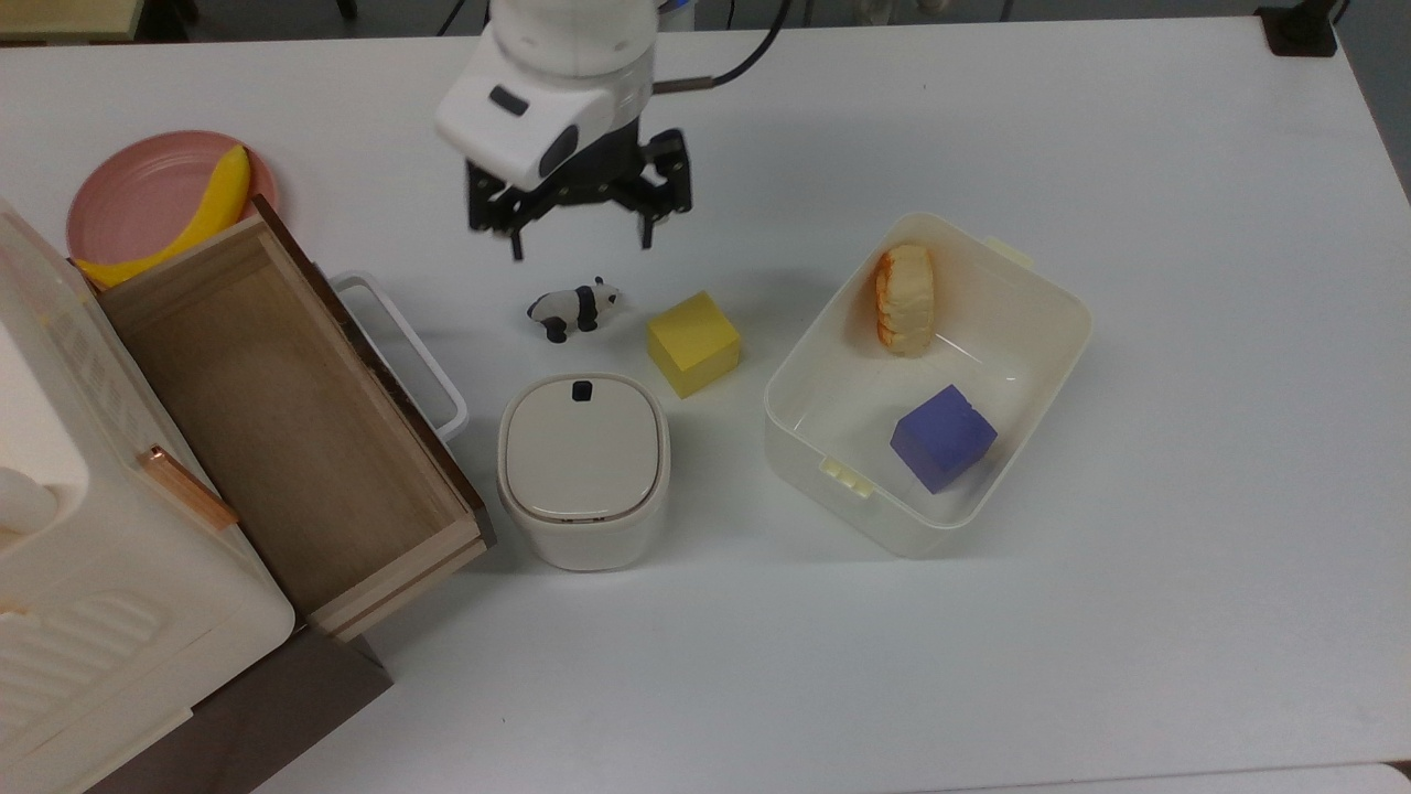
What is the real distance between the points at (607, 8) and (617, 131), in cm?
10.1
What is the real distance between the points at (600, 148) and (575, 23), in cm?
10.1
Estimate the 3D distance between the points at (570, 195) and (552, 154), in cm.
11.3
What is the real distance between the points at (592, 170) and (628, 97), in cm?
6.3
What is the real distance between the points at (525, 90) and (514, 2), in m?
0.048
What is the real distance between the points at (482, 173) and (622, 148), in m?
0.094
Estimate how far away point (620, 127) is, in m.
0.560
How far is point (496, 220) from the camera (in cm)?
65.7
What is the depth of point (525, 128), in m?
0.503
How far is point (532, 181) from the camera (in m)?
0.513
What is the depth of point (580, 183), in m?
0.588
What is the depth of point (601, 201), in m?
0.651
